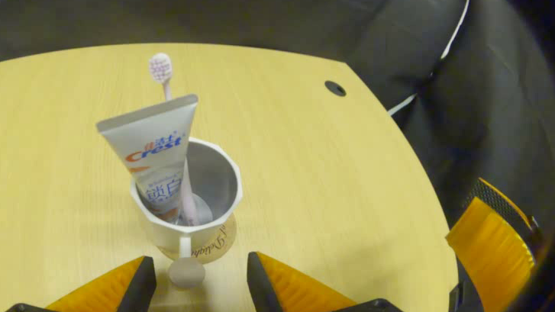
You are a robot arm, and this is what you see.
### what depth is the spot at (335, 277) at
0.261 m.

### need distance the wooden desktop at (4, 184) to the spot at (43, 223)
0.088 m.

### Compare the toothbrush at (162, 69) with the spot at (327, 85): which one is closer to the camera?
The toothbrush at (162, 69).

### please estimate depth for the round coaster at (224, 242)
0.236 m.

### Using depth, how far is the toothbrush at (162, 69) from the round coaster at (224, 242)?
0.196 m.

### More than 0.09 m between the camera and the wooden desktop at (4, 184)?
Yes.

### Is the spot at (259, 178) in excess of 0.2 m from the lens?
Yes.

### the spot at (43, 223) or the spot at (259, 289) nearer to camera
The spot at (259, 289).

